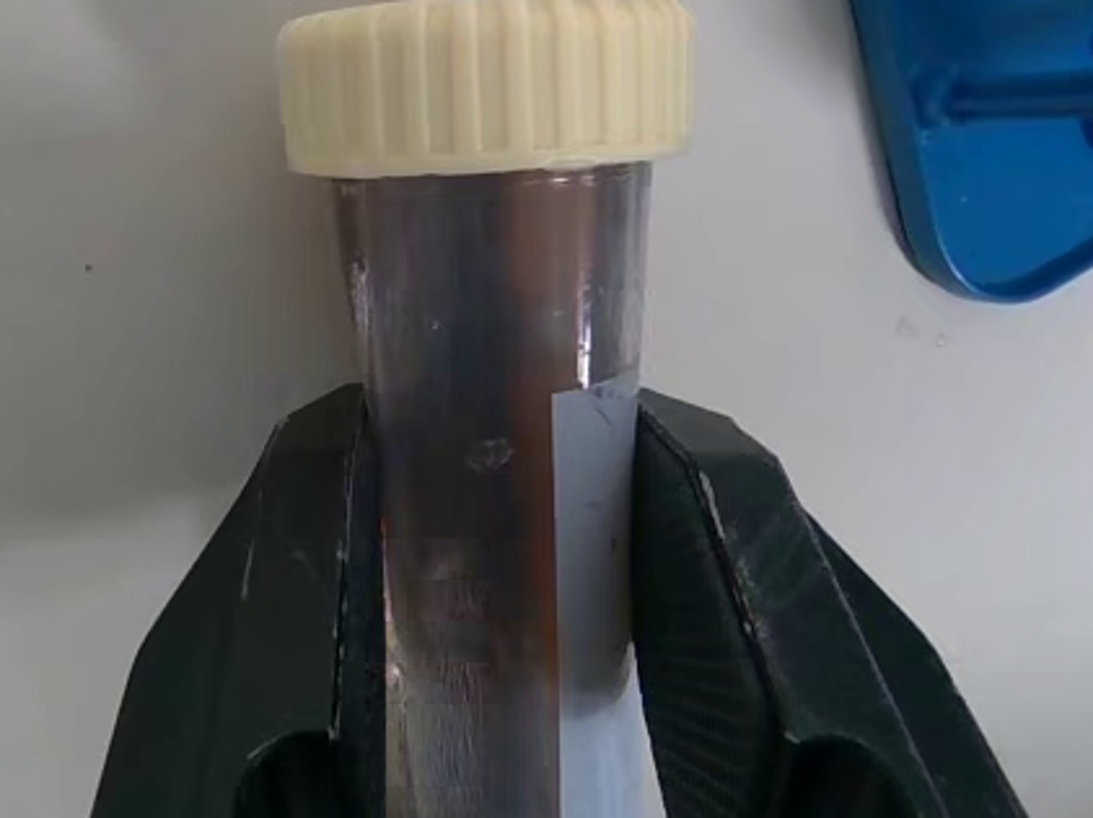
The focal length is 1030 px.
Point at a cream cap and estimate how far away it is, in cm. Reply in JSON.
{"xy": [477, 84], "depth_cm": 7.3}
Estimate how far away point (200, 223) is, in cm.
9.9
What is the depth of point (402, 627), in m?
0.089
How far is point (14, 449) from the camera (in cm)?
9.8
